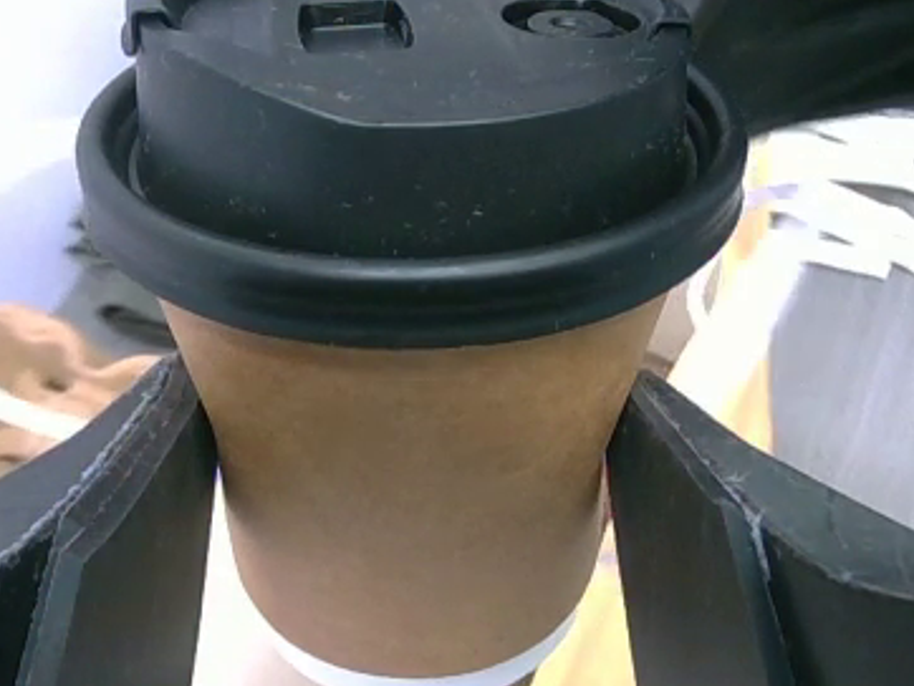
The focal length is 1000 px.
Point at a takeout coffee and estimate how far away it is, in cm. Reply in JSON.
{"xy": [410, 185], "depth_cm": 9.7}
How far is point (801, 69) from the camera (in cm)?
17.6
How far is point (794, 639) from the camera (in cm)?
7.3
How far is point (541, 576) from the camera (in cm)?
14.0
